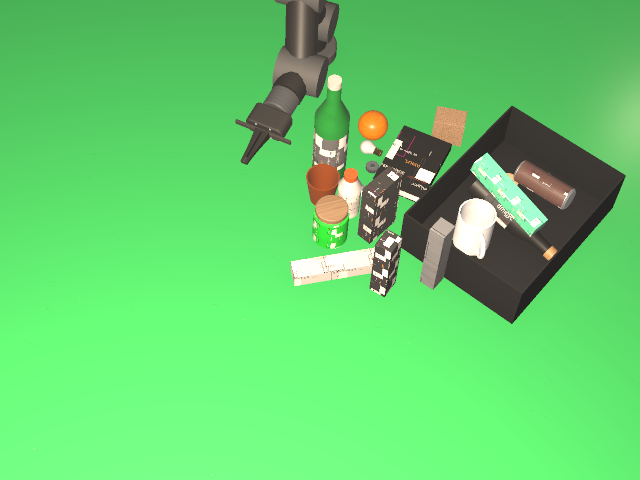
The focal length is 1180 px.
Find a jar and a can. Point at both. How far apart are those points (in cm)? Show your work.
Jar: pixel (330, 222), depth ~ 248.6 cm
Can: pixel (544, 184), depth ~ 259.7 cm
Difference in the image plane ~ 47.8 cm
Depth difference = 259.7 - 248.6 = 11.1 cm
Total distance = sqrt(difference in the image plane**2 + depth difference**2) = sqrt(47.8**2 + 11.1**2) = 49.1 cm
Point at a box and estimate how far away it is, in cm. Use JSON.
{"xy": [379, 204], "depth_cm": 248.1}
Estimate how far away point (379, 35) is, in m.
2.936
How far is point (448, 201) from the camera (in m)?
2.651
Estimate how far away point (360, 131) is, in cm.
271.9
